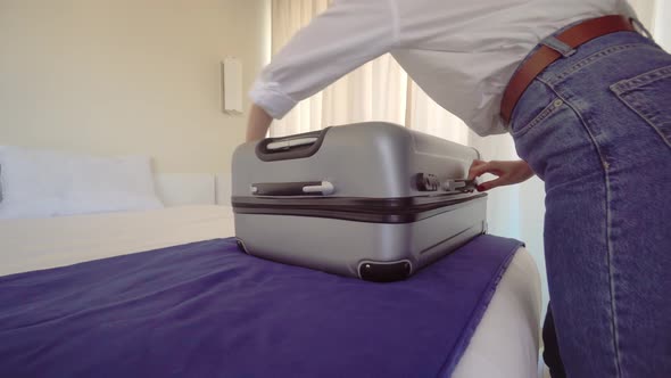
Along its longest axis, the silver suitcase measures 63 cm.
The longest visible dimension of the suitcase handle seen at (293, 188) is 22 cm.
